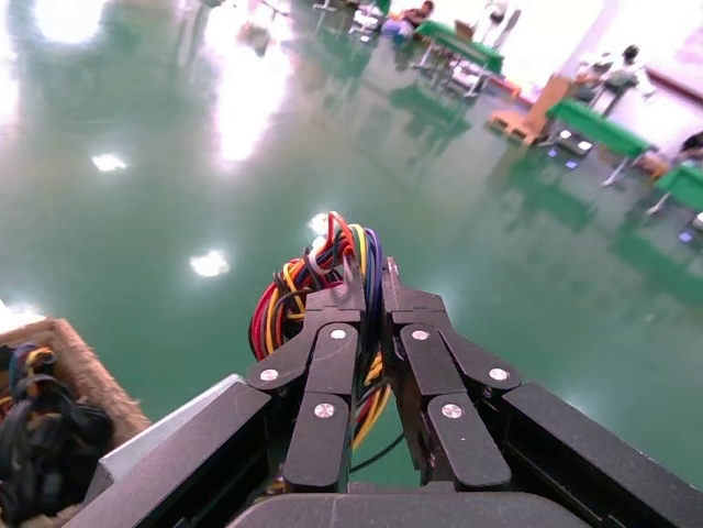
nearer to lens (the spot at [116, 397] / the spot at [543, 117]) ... The spot at [116, 397]
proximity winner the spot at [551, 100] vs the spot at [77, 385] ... The spot at [77, 385]
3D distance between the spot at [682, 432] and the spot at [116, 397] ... 9.8 feet
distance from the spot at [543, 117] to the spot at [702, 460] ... 13.5 feet
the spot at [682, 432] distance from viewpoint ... 8.4 feet
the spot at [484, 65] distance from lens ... 21.0 feet
